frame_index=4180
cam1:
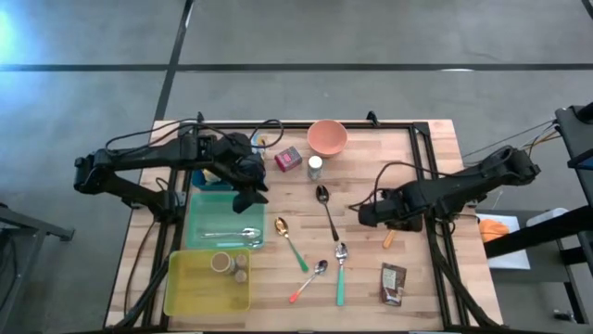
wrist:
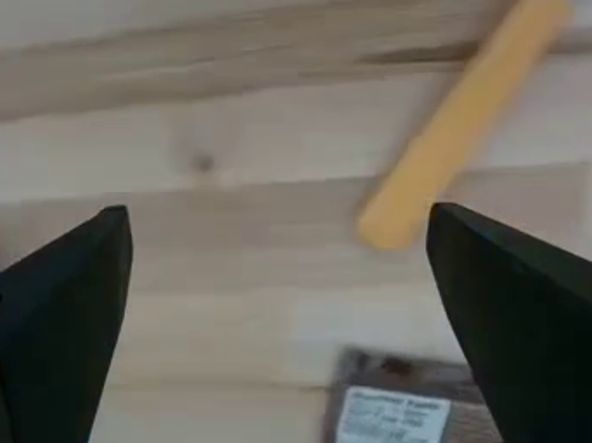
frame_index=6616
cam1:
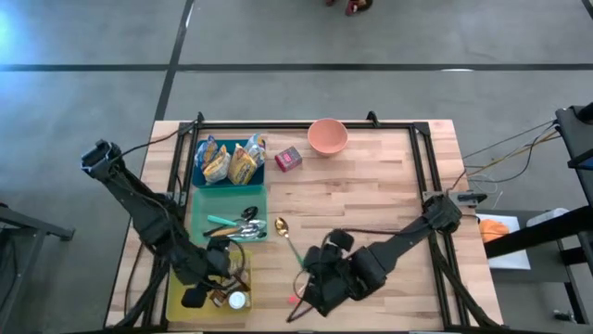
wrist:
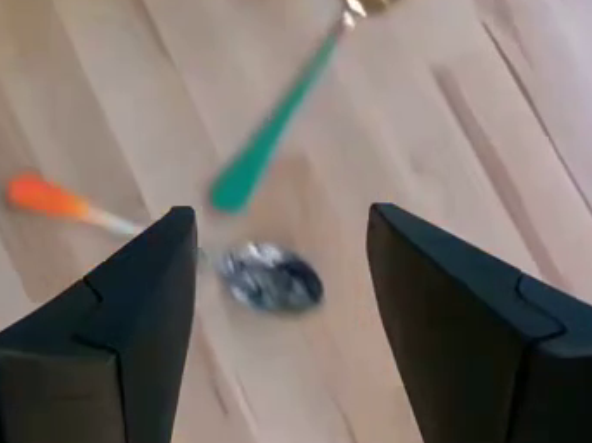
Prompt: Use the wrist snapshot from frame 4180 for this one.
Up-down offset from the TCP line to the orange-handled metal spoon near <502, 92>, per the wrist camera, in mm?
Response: up: 11 millimeters

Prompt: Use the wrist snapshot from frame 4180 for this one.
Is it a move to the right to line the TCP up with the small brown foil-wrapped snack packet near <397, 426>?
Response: yep

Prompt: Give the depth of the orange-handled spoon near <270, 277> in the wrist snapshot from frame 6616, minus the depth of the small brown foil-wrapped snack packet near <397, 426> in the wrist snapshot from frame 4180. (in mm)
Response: 56 millimeters

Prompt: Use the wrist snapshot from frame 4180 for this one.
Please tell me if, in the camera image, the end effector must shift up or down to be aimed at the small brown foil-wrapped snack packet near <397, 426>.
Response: down

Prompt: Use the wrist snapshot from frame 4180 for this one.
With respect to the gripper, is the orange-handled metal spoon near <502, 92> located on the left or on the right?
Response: right

